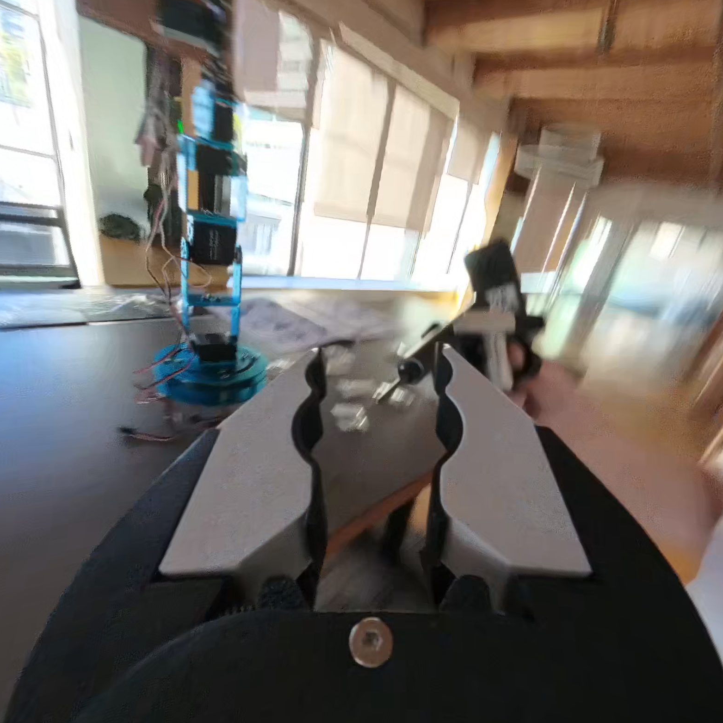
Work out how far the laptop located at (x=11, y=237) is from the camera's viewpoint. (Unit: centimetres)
The camera is 210.3 cm from the laptop located at (x=11, y=237).
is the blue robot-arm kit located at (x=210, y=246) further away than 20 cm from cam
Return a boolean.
True
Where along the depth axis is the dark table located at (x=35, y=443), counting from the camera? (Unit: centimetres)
Maybe 38.3 cm.
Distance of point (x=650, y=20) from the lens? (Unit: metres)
It's 3.025 m away.
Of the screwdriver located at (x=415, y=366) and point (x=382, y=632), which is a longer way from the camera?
The screwdriver located at (x=415, y=366) is further away.
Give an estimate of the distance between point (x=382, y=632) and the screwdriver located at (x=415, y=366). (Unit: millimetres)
approx 175 mm
